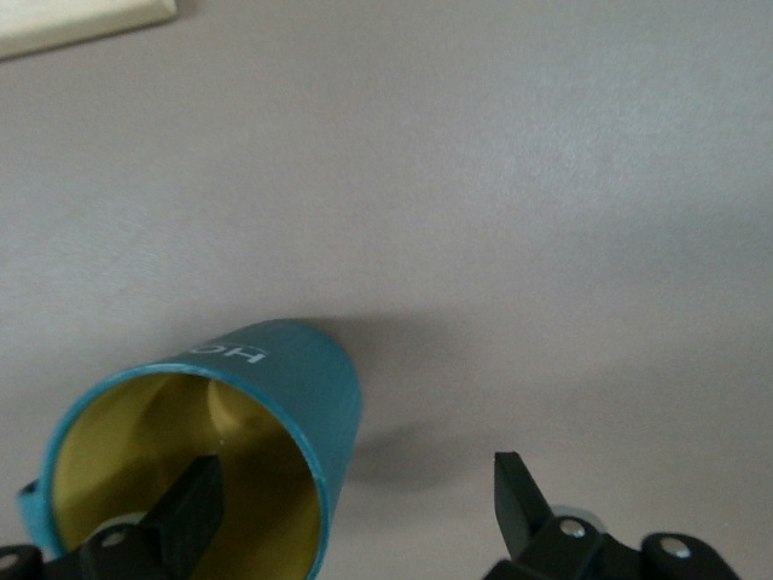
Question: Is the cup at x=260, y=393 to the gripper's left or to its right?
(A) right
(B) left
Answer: (B)

